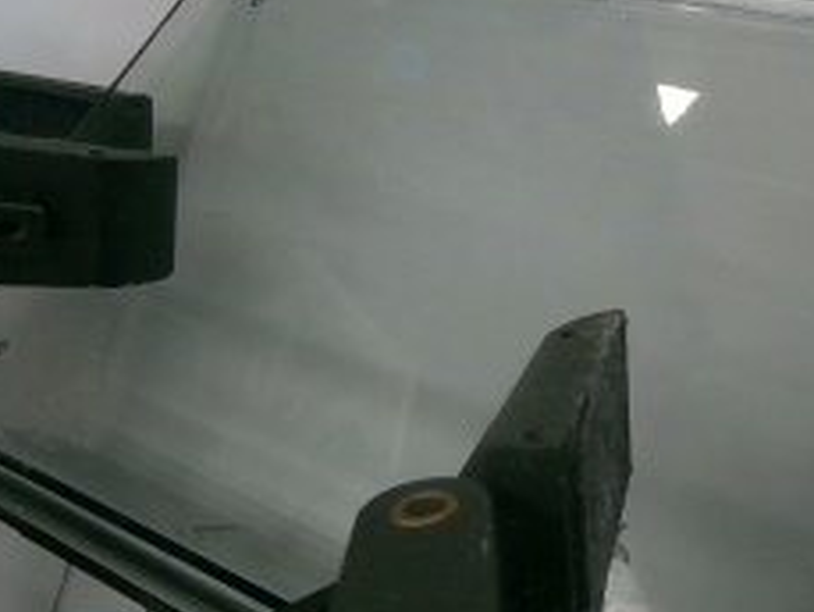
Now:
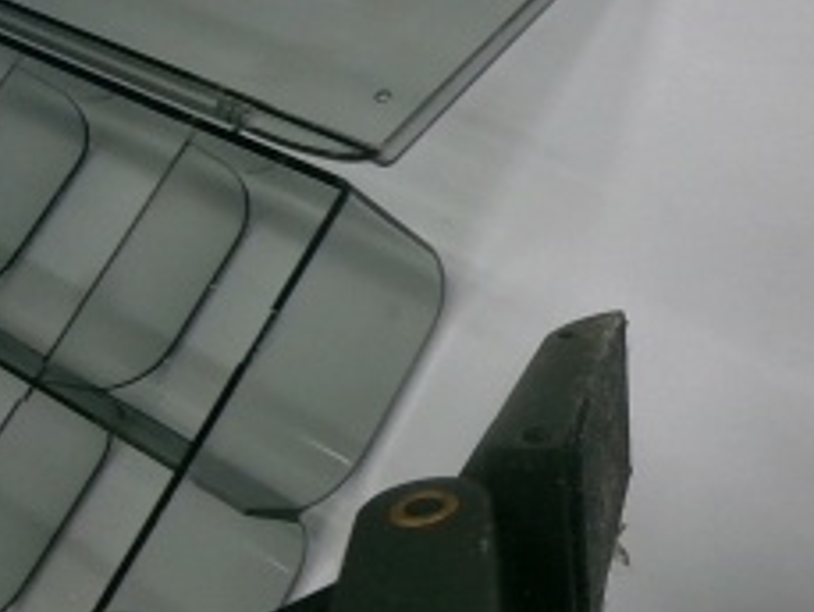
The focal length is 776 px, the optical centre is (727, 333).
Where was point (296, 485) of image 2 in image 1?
out of view
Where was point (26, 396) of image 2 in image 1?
out of view
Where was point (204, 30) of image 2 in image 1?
[367, 386]
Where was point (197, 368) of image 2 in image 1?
out of view
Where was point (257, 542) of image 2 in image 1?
out of view
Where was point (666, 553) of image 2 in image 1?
out of view
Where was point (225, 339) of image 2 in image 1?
out of view
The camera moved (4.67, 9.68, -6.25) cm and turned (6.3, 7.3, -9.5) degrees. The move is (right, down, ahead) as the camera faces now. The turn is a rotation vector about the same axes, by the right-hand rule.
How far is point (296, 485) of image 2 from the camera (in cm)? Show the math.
In image 1: out of view, so can't triangulate
Estimated depth ≈ 16.8 cm
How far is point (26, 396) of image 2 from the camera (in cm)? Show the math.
In image 1: out of view, so can't triangulate
Estimated depth ≈ 18.5 cm
